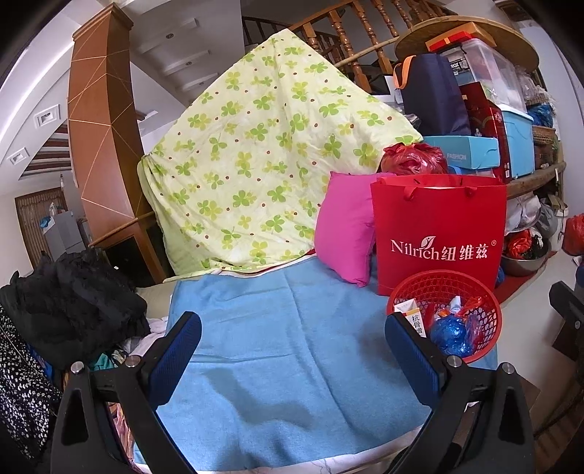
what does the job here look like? maybe tidying up a cluttered room
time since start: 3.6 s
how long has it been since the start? 3.6 seconds
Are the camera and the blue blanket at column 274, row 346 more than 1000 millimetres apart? No.
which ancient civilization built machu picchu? the inca built machu picchu in the 15th century.
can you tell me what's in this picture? it's a cluttered room seen between dark gripper fingers, with cloth-covered furniture, a pillow, a shopping bag, a basket and shelves full of boxes and bags.
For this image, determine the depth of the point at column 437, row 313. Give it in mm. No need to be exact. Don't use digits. Three hundred seventy-two millimetres.
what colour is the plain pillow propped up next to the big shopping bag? the pillow is bright pink.
